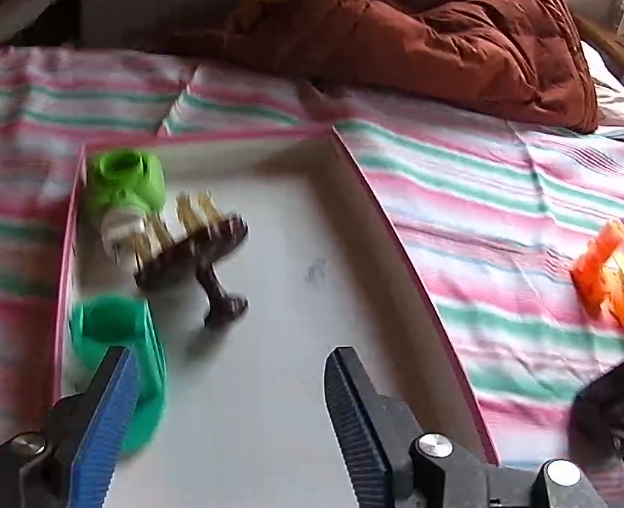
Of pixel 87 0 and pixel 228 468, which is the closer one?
pixel 228 468

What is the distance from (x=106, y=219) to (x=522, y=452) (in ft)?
0.89

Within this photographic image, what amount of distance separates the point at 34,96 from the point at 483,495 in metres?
0.46

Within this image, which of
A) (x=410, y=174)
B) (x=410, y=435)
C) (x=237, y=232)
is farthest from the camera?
(x=410, y=174)

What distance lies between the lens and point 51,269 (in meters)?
0.25

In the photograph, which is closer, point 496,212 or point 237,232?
point 237,232

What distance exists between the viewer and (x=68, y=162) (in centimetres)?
31.2

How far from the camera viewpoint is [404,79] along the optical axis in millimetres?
430

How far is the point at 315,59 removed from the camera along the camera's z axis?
0.41 metres

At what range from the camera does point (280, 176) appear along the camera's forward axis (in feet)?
1.09

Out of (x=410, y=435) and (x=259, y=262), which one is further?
(x=259, y=262)

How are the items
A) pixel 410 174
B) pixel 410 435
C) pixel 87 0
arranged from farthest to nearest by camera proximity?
pixel 87 0 > pixel 410 174 > pixel 410 435

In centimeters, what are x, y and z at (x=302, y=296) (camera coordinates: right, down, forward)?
(-0.5, 2.5, 26.4)

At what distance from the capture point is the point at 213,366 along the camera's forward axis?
224mm

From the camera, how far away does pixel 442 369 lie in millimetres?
224

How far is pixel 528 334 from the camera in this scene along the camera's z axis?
280 mm

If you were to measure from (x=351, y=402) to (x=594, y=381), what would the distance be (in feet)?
0.75

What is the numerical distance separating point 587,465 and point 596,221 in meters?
0.26

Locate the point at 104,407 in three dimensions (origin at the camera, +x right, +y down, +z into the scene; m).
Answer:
(-0.040, 0.031, 0.080)

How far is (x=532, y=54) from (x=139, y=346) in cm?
57.3

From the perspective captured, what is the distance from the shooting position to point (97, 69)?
0.41m

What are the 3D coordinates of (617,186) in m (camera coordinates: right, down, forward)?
(0.363, -0.071, 0.445)

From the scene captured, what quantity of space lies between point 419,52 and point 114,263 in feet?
1.11
